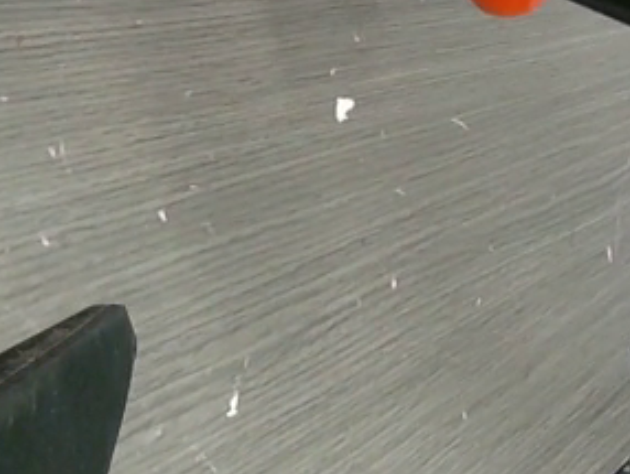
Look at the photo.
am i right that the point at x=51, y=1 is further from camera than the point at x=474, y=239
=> no
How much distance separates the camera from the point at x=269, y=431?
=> 10.2 inches
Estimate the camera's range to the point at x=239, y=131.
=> 10.3 inches
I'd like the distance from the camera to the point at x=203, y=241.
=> 9.8 inches
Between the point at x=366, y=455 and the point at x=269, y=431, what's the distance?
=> 1.7 inches
